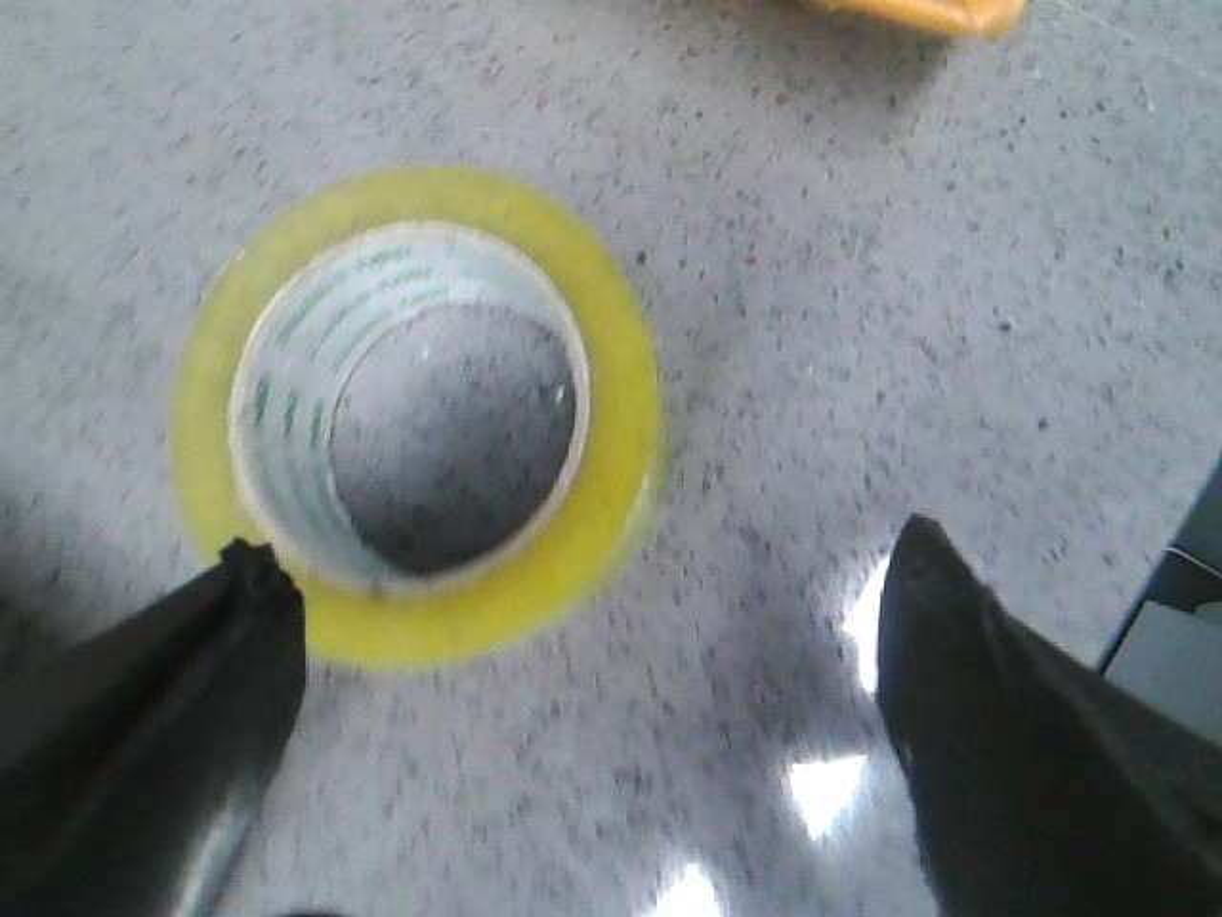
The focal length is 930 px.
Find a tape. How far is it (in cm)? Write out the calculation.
Location: (396, 243)
Opposite edges: (367, 177), (463, 658)
Size in the image = √((463 - 367)² + (658 - 177)²) = 490 px
Physical size ≈ 11.2 cm
Depth = focal length × physical size / size in the image = 930 × 11.2 / 490 = 21.3 cm
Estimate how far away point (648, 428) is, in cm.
19.9
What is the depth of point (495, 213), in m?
0.213
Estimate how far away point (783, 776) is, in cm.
22.7
